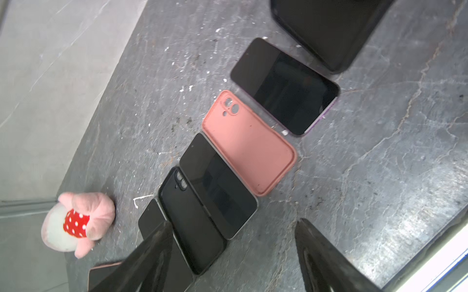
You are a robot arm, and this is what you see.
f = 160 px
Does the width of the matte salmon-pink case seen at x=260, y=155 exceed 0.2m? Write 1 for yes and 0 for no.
0

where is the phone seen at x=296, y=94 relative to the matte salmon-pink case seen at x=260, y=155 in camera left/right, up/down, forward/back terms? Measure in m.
Right: 0.044m / up: 0.074m / back: 0.010m.

